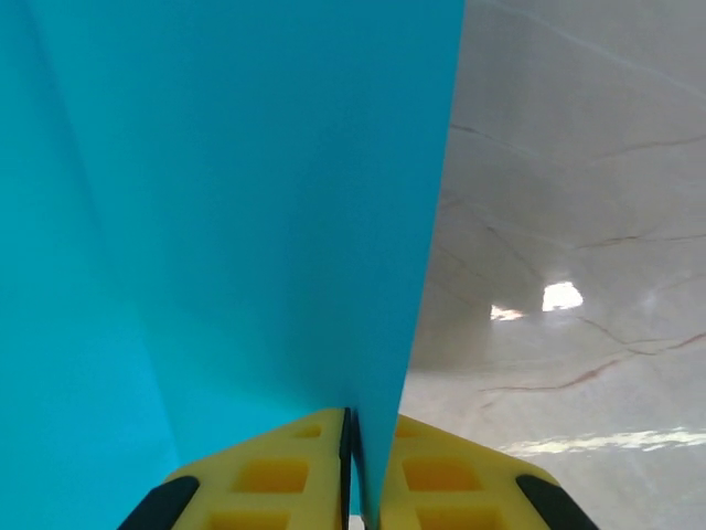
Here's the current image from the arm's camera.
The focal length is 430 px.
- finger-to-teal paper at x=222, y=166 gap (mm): 62
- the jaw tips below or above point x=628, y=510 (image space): above
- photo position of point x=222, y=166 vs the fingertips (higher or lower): higher
